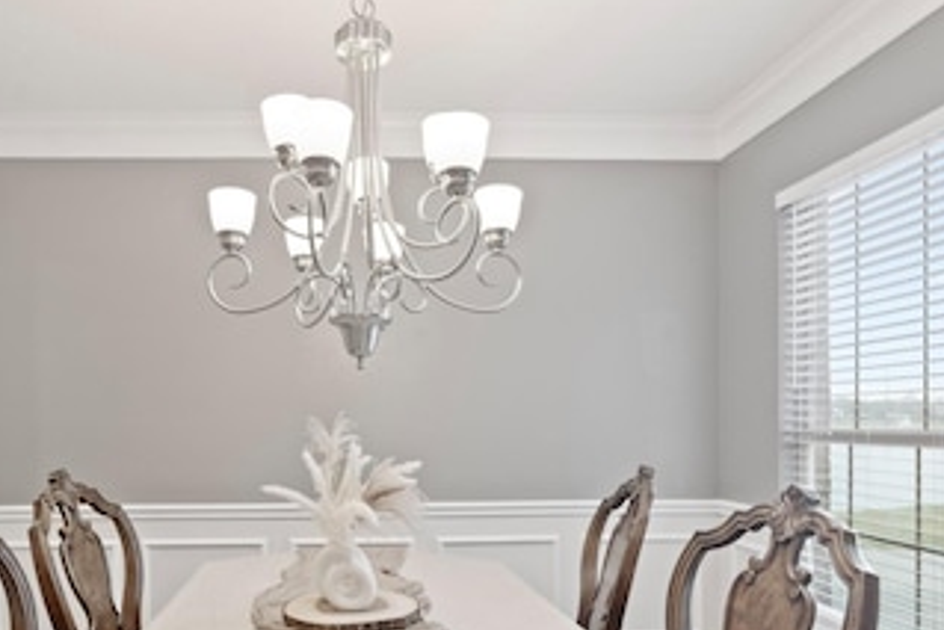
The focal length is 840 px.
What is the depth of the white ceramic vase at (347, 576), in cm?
196.6
